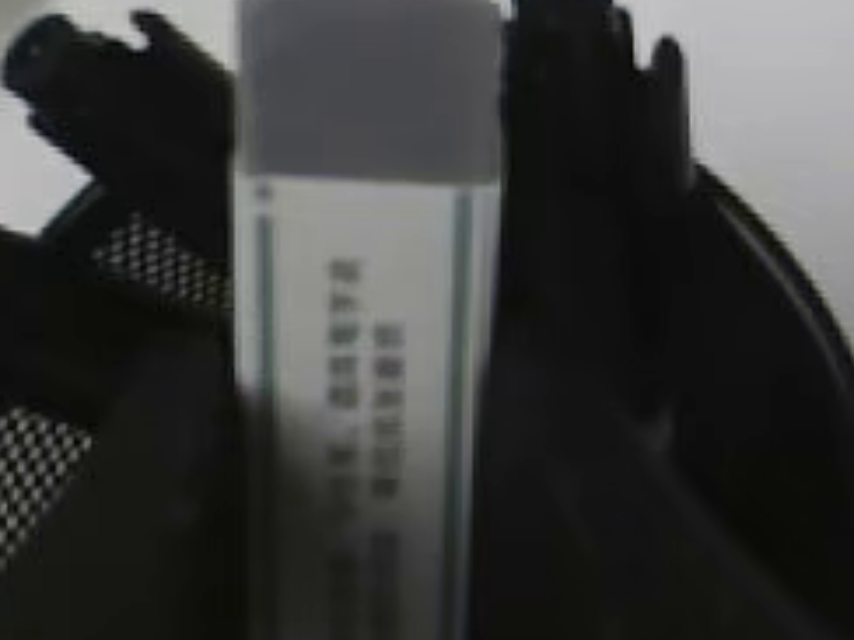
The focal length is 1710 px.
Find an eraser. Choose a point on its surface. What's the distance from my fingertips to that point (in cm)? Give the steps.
Where the fingertips would meet: at (369, 466), depth ≈ 12.1 cm
Eraser: at (369, 414), depth ≈ 10.6 cm
Forward = object depth − fingertip depth = 10.6 − 12.1 = -1.5 cm
Right of the fingertips ≈ 0.0 cm
Down from the fingertips ≈ -0.6 cm
Distance = √(forward² + right² + down²) = √((-1.5)² + 0.0² + (-0.6)²) = 1.6 cm
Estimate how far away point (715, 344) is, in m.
0.14
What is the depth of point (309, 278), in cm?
10.3
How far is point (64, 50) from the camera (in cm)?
13.0
